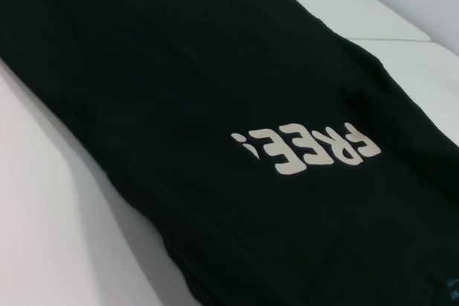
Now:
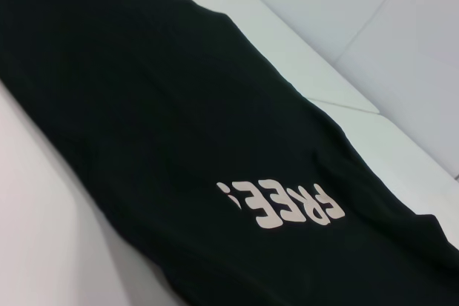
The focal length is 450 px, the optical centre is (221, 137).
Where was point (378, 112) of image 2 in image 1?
[429, 40]
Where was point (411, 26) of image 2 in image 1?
out of view
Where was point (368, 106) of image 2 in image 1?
[416, 34]
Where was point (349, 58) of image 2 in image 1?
out of view
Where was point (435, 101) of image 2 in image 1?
out of view
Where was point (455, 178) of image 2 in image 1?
out of view
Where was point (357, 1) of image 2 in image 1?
out of view
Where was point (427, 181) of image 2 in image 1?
out of view
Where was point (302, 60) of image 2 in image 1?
out of view
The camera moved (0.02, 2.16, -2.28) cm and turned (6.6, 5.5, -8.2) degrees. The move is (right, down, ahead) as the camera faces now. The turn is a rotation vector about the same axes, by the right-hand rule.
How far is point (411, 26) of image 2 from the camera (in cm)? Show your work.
Same point in image 1: out of view, so can't triangulate
Depth ≈ 99.9 cm
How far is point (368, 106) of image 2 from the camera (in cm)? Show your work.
Same point in image 1: (416, 34)
Lens distortion: small
Corrected for the turn = (416, 34) rotated by (-6.6, -5.5, 8.2) degrees = (372, 114)
Shift in y = 114 - 106 = 8 px, too small to triangulate
Depth ≈ 99.1 cm
